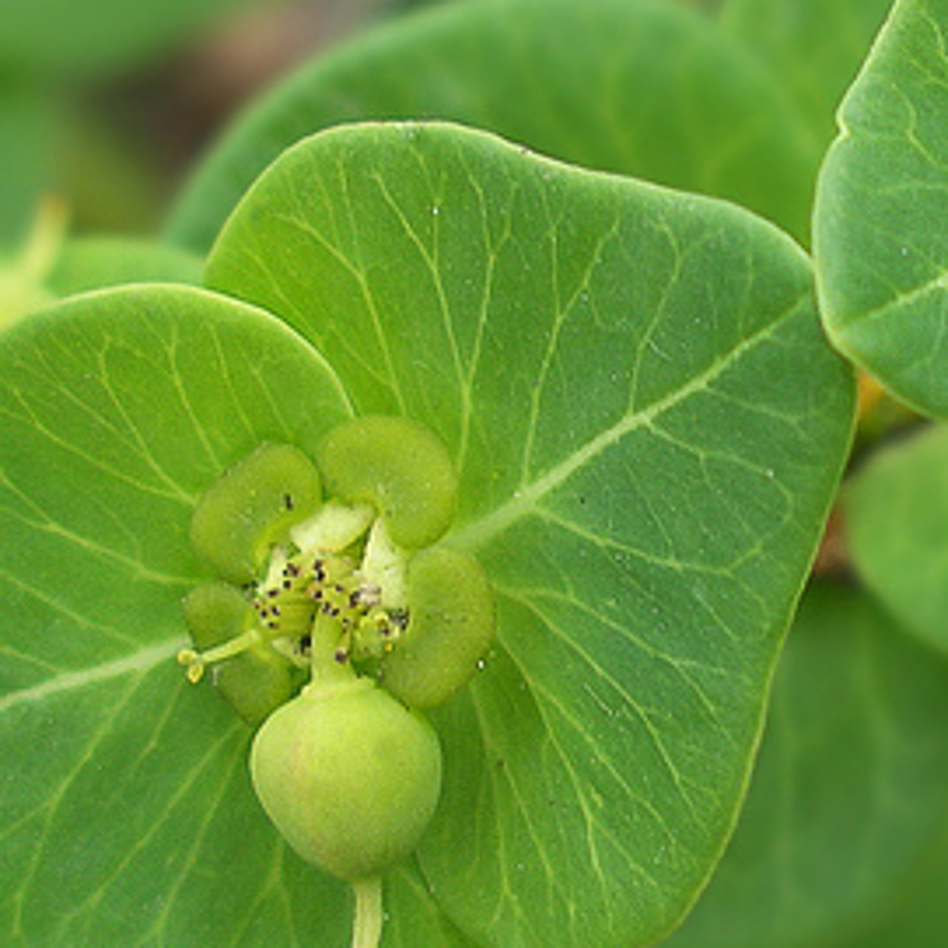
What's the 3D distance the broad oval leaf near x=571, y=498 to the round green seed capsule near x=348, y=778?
Looks like 0.006 metres.

